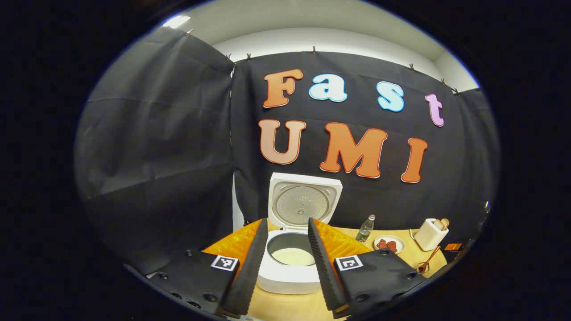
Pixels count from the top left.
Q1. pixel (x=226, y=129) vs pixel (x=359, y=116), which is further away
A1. pixel (x=226, y=129)

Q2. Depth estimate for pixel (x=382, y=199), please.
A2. around 70 cm

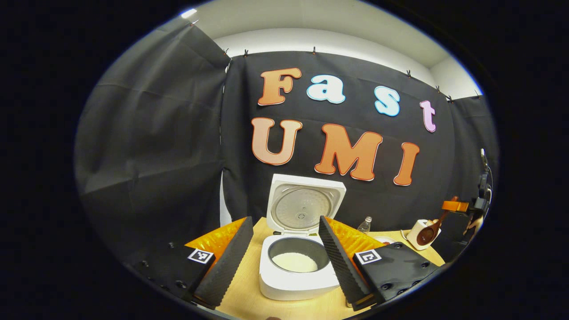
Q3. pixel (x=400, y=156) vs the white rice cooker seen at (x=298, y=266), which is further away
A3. pixel (x=400, y=156)

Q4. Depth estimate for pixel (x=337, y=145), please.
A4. around 74 cm

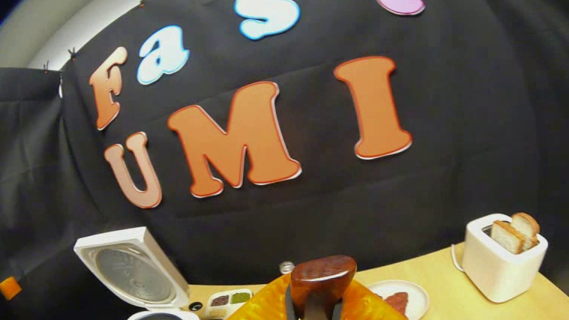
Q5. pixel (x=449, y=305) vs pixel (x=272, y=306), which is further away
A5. pixel (x=449, y=305)

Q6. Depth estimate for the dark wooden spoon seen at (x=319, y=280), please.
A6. around 8 cm

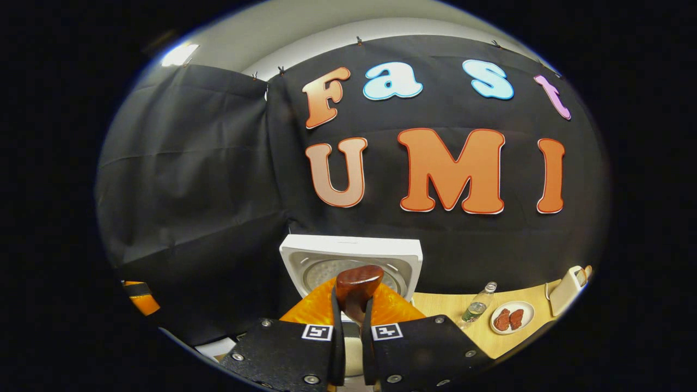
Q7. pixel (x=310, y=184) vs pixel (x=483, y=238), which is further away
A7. pixel (x=310, y=184)

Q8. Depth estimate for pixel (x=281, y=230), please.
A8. around 87 cm

